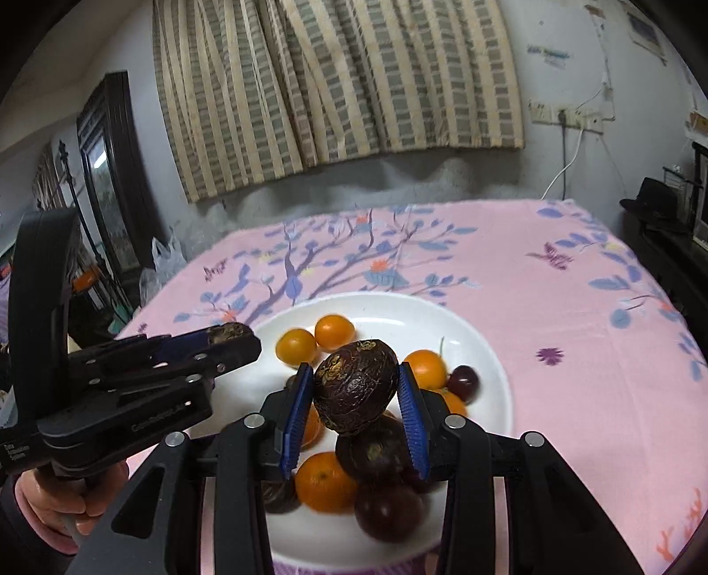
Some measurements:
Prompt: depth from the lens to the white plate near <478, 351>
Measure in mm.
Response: roughly 204 millimeters

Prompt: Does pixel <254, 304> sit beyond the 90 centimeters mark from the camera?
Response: no

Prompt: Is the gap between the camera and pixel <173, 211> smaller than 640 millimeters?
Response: no

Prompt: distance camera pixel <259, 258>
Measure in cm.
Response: roughly 48.4 centimeters

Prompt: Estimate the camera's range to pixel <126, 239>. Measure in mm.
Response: roughly 1167 millimeters

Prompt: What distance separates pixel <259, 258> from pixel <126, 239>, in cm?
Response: roughly 140.1 centimeters

